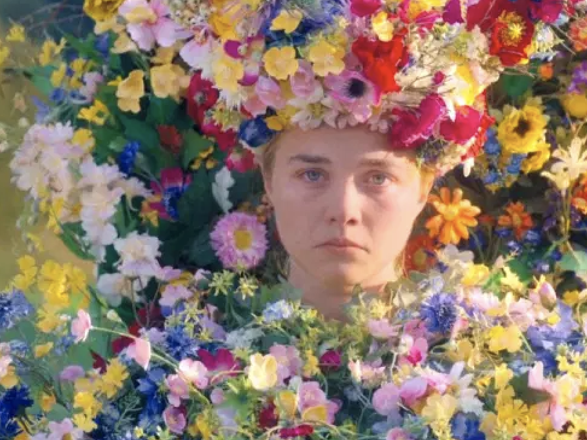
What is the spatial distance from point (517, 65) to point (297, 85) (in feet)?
1.45

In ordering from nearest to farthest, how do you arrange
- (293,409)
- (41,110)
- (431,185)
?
1. (293,409)
2. (431,185)
3. (41,110)

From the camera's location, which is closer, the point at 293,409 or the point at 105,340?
the point at 293,409

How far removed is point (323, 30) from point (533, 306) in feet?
2.06

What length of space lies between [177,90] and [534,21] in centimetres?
82

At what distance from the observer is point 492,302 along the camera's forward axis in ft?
7.31

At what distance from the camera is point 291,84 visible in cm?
219

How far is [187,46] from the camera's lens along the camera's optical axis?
228cm

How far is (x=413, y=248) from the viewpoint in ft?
8.49

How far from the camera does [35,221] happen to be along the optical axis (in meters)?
2.83

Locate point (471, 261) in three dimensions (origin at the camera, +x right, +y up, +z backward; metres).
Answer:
(0.36, -0.08, -2.50)

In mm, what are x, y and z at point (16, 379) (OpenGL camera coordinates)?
(-495, -286, -2256)

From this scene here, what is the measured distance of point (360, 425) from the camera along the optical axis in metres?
2.10

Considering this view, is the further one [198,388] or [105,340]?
[105,340]

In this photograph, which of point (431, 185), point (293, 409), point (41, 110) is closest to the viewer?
point (293, 409)

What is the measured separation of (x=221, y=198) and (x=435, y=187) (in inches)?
17.6

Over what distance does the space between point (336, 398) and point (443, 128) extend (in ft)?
1.70

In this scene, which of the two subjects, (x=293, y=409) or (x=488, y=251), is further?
(x=488, y=251)

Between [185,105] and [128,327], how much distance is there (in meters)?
0.49

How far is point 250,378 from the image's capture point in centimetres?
202

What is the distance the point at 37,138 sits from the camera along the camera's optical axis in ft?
8.94

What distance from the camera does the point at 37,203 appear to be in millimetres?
2837

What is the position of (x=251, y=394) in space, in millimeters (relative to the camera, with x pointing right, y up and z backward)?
(-68, -285, -2045)
